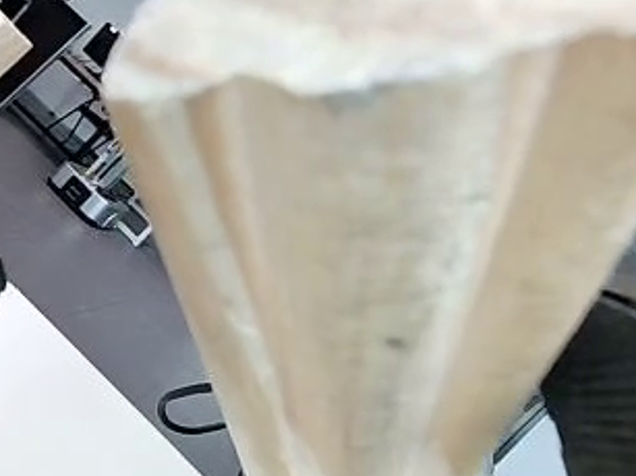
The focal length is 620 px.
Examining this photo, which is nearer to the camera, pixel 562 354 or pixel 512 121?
pixel 512 121

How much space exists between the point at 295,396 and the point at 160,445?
56.5 cm

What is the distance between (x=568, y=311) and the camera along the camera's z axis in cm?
6.8

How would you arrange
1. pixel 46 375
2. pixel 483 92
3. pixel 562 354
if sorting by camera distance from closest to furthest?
pixel 483 92, pixel 562 354, pixel 46 375

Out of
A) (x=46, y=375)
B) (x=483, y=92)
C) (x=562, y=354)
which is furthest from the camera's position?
(x=46, y=375)

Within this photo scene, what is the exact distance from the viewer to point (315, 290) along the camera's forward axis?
0.067 m

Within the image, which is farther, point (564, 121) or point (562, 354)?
point (562, 354)

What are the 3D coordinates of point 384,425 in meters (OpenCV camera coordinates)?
(0.008, 0.025, 0.084)

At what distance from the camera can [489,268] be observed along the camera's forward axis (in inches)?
2.63

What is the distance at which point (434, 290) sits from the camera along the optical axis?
0.068 m

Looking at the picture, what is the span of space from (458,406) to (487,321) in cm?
1.8

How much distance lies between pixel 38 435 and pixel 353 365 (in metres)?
0.449

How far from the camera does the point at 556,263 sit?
64mm

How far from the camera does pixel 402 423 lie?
0.084 meters

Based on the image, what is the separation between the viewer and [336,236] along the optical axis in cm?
6.2

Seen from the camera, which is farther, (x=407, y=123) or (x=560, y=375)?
(x=560, y=375)

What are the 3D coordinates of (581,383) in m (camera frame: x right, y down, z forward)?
(0.030, 0.017, 0.076)

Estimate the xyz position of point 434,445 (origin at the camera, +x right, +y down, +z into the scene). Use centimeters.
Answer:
(1.6, 2.9, 9.1)

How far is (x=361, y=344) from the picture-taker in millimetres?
72

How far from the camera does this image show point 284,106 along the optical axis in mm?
54

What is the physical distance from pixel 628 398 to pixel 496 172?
2.9 cm
